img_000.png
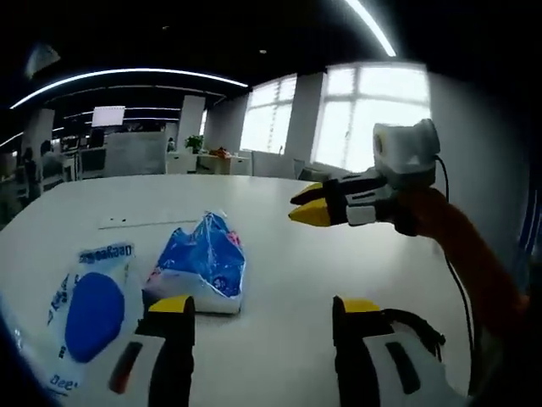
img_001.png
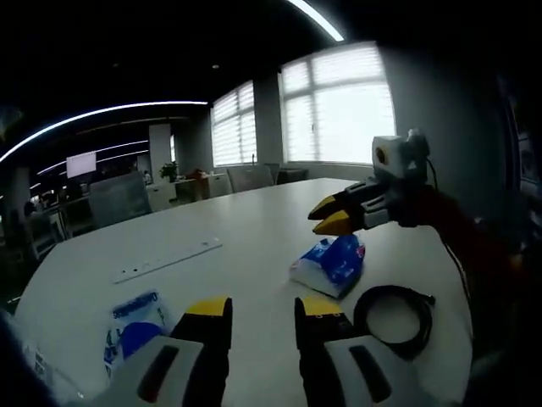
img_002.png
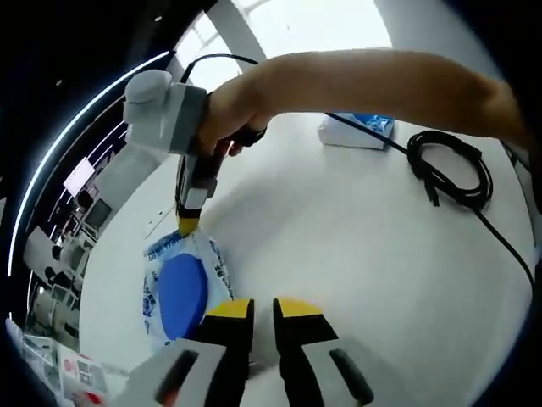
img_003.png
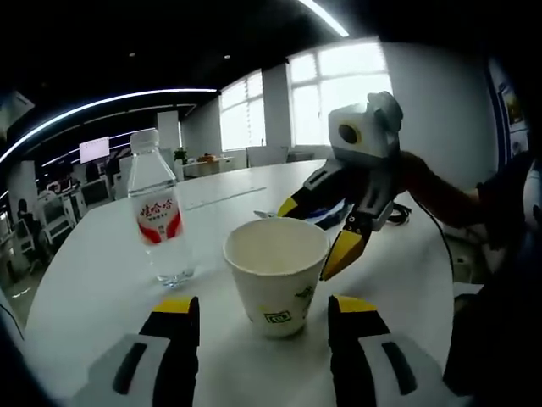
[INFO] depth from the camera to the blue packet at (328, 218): 0.323 meters
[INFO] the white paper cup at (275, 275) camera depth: 0.089 meters
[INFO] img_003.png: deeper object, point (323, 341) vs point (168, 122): Point (168, 122)
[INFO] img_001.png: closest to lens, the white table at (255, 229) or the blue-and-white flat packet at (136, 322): The blue-and-white flat packet
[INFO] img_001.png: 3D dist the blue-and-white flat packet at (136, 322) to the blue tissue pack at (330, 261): 0.318 meters
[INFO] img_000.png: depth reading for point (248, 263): 0.263 meters
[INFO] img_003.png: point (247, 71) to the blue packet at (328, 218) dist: 4.333 meters
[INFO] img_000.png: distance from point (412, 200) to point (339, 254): 0.196 meters
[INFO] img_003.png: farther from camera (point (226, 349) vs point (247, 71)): Point (247, 71)
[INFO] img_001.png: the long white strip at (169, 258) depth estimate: 0.376 meters
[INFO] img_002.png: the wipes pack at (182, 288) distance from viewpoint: 0.162 meters
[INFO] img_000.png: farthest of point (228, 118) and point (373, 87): Point (228, 118)
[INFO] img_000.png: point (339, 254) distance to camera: 0.326 meters
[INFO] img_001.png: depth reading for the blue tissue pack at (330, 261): 0.278 meters
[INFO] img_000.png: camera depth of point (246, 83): 3.617 meters
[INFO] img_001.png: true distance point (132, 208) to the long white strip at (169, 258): 0.936 meters
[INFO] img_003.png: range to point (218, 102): 4.060 meters
